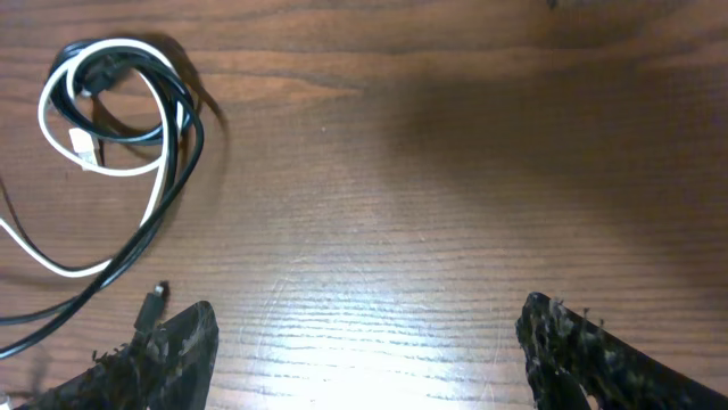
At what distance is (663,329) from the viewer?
7.04 inches

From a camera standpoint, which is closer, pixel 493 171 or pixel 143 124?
pixel 493 171

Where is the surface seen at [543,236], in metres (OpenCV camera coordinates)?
(0.094, 0.017, 0.189)

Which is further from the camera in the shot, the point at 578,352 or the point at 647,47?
the point at 647,47

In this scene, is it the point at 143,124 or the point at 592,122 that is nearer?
the point at 592,122

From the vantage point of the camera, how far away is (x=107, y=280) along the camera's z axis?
0.225 metres

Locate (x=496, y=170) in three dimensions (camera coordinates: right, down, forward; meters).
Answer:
(0.071, -0.017, 0.193)

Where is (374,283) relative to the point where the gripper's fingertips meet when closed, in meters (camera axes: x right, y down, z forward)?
(0.008, 0.009, 0.107)

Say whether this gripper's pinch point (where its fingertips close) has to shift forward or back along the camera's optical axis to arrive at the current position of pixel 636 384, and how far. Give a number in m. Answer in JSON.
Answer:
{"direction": "back", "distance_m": 0.037}

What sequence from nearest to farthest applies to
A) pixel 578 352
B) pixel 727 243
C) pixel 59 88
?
1. pixel 578 352
2. pixel 727 243
3. pixel 59 88

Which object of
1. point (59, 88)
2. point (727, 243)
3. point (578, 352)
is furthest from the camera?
point (59, 88)

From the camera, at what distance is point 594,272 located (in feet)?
0.605

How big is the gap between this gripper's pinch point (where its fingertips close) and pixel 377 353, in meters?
0.117

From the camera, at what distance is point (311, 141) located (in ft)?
0.688

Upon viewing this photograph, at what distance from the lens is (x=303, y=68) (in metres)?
0.211

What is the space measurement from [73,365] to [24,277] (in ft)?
0.217

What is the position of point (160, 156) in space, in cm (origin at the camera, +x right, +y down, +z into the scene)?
(-12.2, -2.9, 22.5)

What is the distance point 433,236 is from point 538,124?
0.259 feet

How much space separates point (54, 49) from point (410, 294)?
0.275 m

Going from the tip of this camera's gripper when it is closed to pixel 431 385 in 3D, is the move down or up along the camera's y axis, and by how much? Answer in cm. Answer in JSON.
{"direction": "down", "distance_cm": 6.2}

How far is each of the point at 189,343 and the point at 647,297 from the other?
205mm

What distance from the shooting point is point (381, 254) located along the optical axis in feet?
0.662

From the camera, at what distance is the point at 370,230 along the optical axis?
20.3 cm

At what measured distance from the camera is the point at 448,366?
0.639 ft

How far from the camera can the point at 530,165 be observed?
0.190 m

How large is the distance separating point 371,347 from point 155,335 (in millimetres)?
140

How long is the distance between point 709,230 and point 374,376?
0.182 metres
